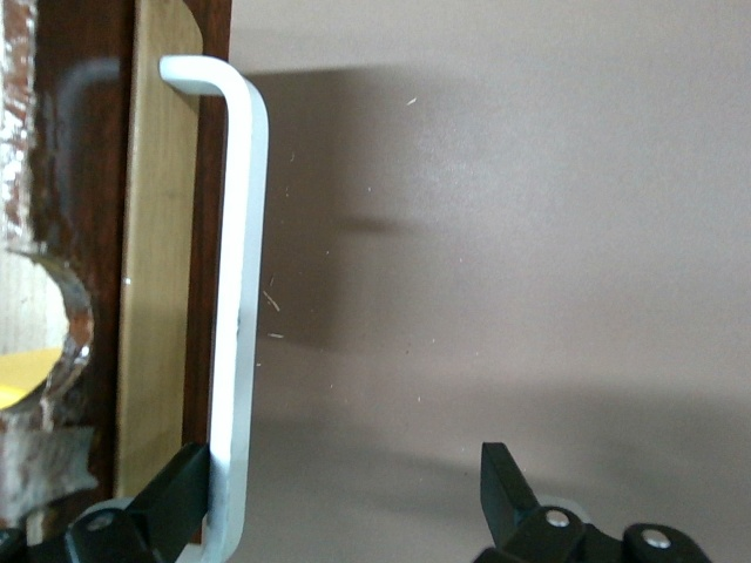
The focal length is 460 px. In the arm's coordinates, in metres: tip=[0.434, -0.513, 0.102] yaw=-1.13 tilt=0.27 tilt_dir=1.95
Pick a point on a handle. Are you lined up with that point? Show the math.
Handle: at (239, 282)
Going straight down, the gripper lands at: (413, 376)
Offset right in the picture: about -0.022 m
Offset up in the picture: about 0.067 m
Picture right, in the arm's axes = (cos(yaw), sin(yaw)) = (cos(-1.13), sin(-1.13)) = (0.427, -0.904)
Picture up, in the arm's axes = (-sin(yaw), cos(yaw)) = (0.904, 0.427)
Move = offset right * picture right + offset up * picture up = -0.022 * (0.427, -0.904) + 0.067 * (0.904, 0.427) = (0.051, 0.048) m
Target = tip + move = (0.434, -0.513) + (0.051, 0.048) = (0.485, -0.465) m
Distance to move = sqrt(0.051^2 + 0.048^2) = 0.070 m
Lined up (within 0.02 m)? 0.070 >= 0.02, so no
